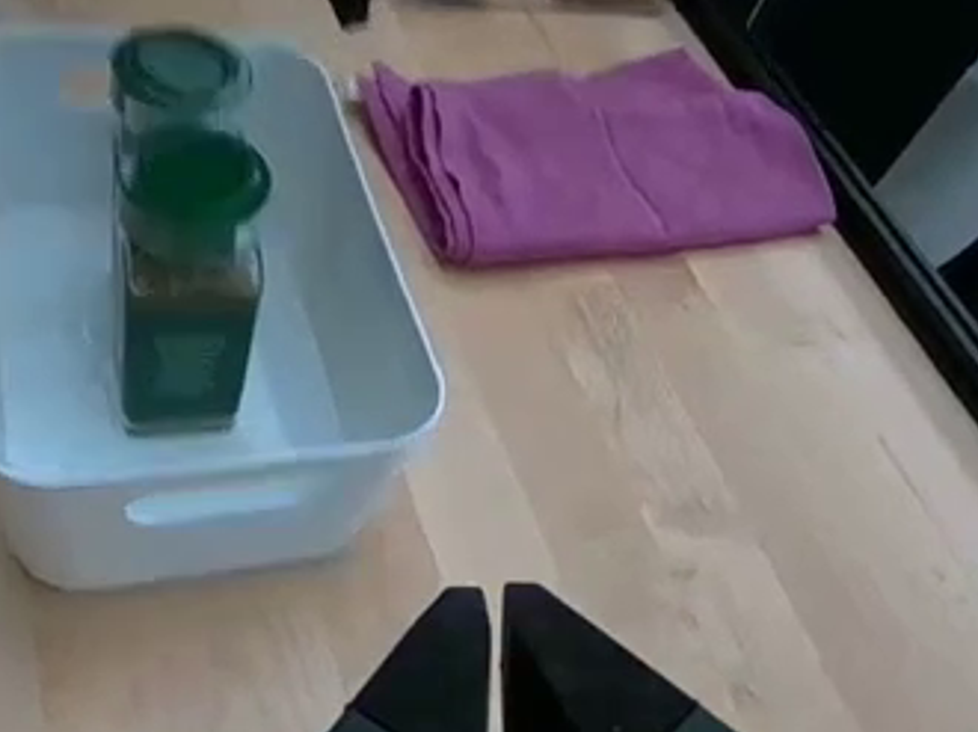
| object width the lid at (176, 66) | 40 millimetres. |
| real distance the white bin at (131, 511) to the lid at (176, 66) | 134 millimetres. |
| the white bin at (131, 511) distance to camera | 286 millimetres. |
